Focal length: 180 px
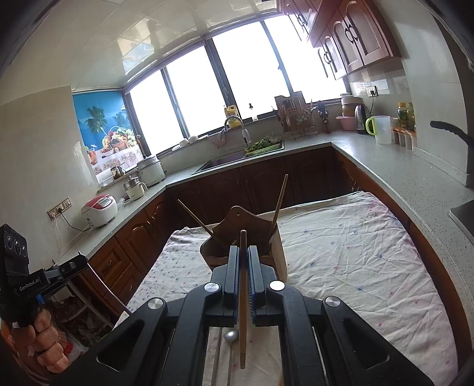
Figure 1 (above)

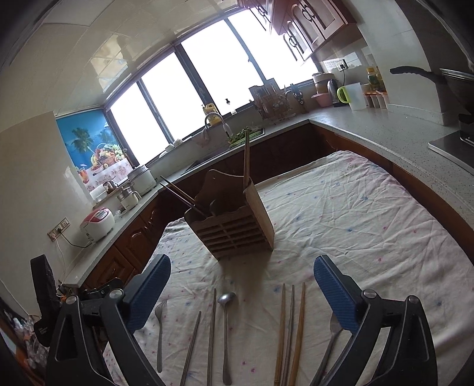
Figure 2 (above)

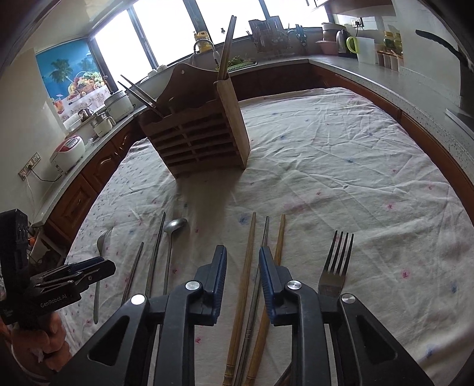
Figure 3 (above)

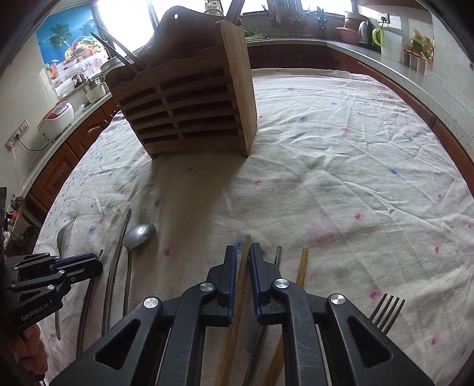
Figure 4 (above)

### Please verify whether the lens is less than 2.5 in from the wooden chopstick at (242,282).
no

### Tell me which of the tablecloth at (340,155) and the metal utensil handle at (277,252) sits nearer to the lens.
the metal utensil handle

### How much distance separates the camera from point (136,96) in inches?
5.8 in

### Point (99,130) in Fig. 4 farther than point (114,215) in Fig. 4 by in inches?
26.9 in

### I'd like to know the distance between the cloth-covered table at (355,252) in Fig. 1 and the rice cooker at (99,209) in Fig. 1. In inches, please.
58.3 in

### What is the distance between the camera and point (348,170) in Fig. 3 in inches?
8.4 in

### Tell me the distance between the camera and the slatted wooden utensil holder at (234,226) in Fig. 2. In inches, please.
13.8 in

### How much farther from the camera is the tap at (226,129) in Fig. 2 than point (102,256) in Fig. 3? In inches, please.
55.5 in

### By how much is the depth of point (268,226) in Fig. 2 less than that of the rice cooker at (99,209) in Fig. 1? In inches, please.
26.3 in

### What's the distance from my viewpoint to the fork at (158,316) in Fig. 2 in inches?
12.4 in

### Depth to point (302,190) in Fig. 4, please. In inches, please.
5.9 in

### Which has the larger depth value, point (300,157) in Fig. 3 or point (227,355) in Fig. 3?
point (300,157) in Fig. 3

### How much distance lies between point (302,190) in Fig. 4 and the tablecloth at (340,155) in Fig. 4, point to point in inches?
2.6 in

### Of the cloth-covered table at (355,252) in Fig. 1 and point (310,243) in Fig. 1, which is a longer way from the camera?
point (310,243) in Fig. 1

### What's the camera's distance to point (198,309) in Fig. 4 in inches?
2.4 in

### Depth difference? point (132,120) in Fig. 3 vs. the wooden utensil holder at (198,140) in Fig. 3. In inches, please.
38.9 in

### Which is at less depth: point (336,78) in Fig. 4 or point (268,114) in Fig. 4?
point (268,114) in Fig. 4

